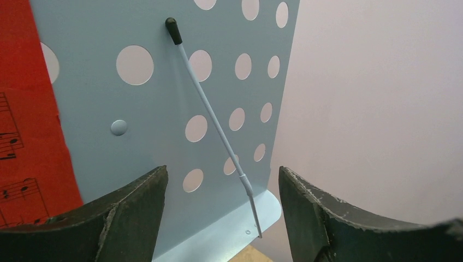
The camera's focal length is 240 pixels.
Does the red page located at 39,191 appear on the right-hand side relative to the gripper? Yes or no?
no
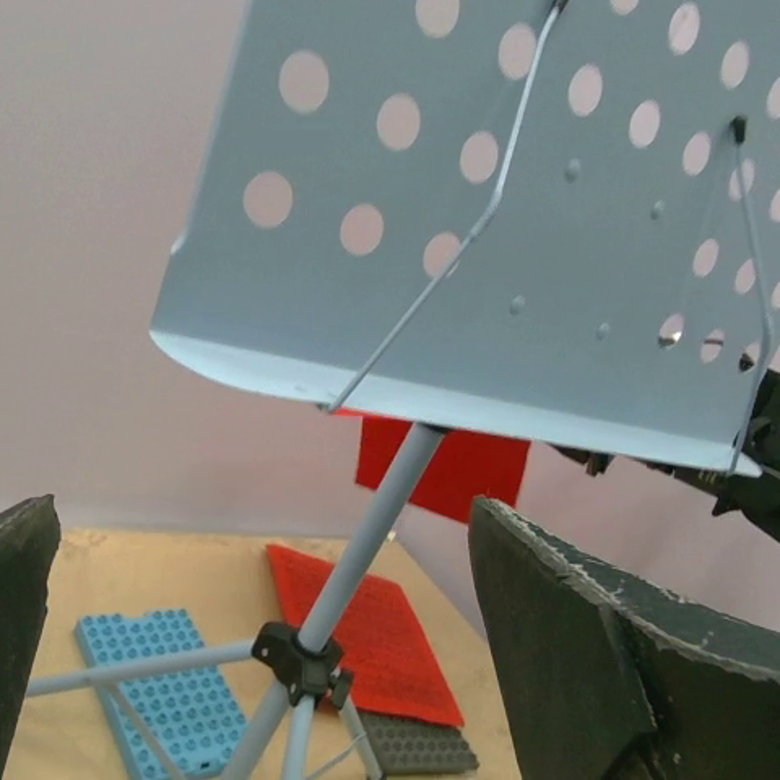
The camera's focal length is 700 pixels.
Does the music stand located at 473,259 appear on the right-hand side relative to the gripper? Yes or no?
yes
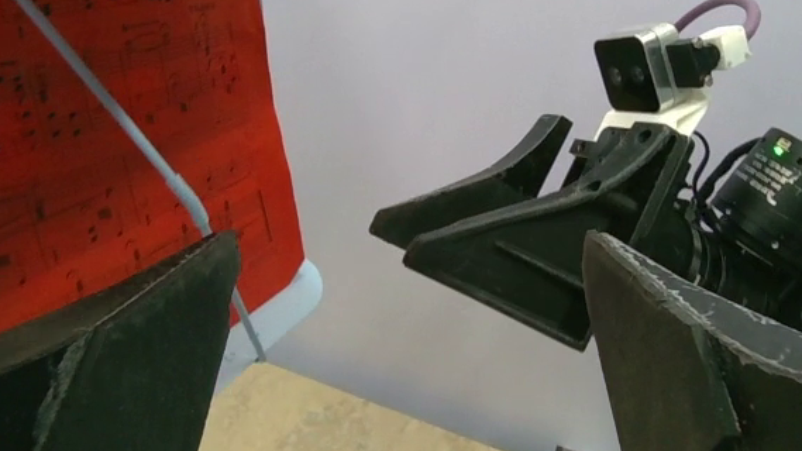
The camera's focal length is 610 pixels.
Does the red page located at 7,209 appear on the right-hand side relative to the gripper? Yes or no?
no
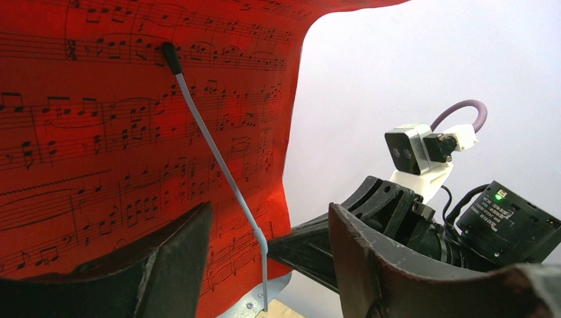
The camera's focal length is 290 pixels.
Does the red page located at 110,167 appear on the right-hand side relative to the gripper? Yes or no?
no
